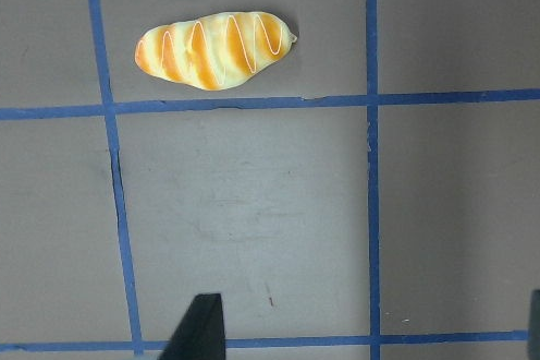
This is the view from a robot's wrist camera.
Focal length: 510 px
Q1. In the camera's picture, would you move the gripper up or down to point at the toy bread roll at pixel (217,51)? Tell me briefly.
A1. Up, in the image.

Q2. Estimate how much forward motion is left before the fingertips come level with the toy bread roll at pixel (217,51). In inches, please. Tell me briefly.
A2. Looks like 10.9 inches.

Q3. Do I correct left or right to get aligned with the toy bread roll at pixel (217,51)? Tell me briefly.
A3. Left!

